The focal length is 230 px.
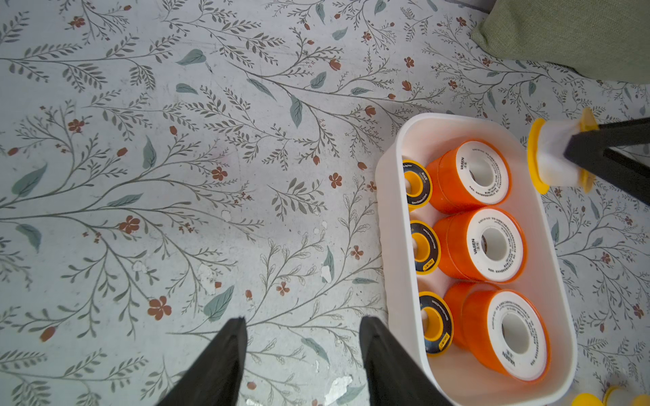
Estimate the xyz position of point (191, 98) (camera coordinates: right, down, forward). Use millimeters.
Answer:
(-126, -103, 244)

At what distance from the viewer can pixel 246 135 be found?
9.75 inches

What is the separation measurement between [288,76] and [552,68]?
0.451m

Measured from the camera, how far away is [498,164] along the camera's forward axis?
24.9cm

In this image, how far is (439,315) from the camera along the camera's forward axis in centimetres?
22.9

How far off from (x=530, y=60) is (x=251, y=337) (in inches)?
21.97

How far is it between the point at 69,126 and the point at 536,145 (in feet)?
1.369

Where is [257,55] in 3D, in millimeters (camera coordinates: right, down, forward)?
(-62, -162, 272)

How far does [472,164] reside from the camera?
247 mm

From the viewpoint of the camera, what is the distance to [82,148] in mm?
213

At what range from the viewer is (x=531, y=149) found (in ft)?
0.634

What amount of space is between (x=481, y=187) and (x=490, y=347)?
5.61 inches

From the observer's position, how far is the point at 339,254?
24.1 centimetres

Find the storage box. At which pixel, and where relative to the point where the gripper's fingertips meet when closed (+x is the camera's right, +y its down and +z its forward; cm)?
(387, 246), offset (7.8, -0.7, 13.5)

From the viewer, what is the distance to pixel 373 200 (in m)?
0.263

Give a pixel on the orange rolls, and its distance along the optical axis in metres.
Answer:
(492, 242), 0.244 metres

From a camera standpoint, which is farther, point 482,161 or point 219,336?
point 482,161

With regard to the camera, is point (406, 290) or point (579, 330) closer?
point (406, 290)

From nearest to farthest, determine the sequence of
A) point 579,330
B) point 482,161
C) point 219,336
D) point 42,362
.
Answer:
point 219,336, point 42,362, point 482,161, point 579,330
